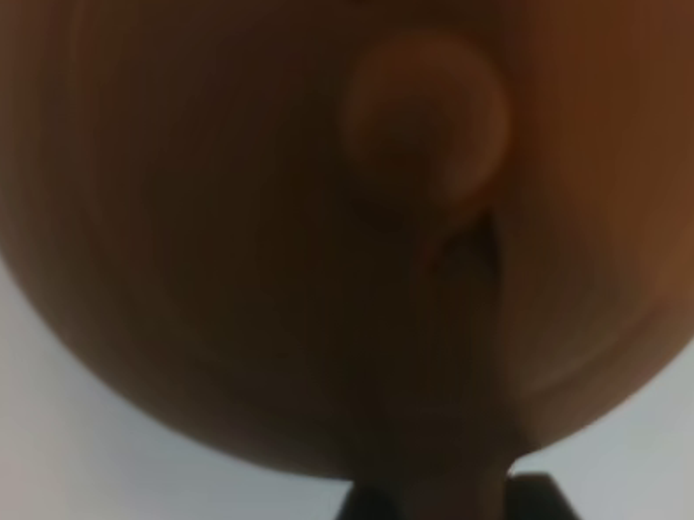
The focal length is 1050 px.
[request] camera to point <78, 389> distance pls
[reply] 25.2 cm
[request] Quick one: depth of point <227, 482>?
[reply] 27.8 cm
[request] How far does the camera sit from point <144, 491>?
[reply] 26.7 cm
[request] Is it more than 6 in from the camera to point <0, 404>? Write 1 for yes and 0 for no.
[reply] 1
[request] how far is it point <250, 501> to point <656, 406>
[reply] 14.8 cm
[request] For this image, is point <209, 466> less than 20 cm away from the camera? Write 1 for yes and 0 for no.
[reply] 0
